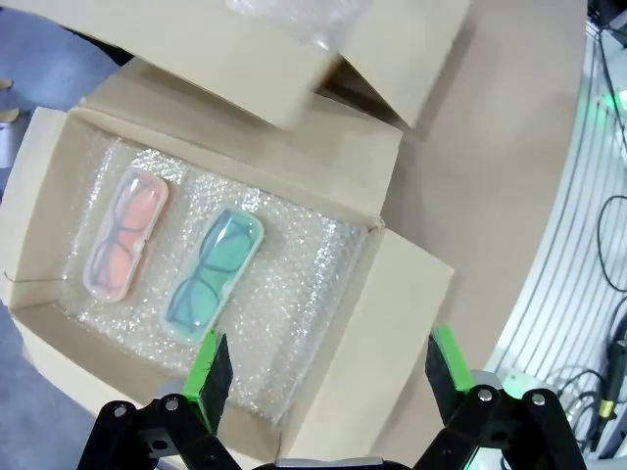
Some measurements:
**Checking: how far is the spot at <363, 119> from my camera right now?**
34 cm.

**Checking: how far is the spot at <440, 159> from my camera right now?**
40 cm.

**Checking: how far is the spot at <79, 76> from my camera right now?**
136 cm.

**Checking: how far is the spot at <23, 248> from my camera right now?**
30 cm.

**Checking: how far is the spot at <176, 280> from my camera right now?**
39 cm.

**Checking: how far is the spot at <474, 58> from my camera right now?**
40 cm.

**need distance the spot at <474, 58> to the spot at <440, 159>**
16 cm.

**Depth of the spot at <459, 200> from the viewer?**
40 cm.

